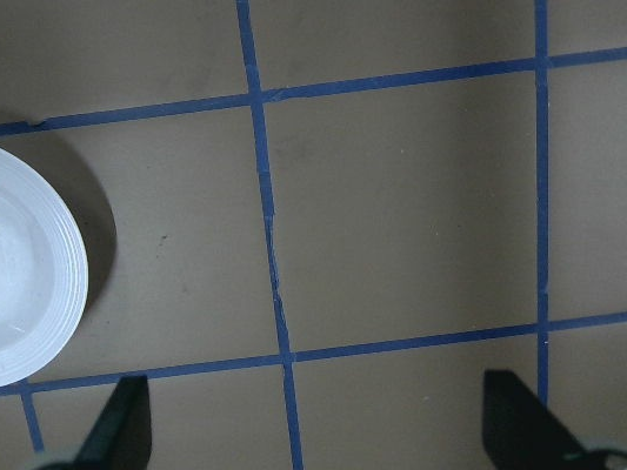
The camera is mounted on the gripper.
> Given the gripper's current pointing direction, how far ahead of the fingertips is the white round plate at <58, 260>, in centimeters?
roughly 29.1 cm
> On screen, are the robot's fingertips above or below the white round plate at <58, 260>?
below
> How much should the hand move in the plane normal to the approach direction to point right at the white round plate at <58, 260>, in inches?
left: 7.5 in and down: 1.1 in
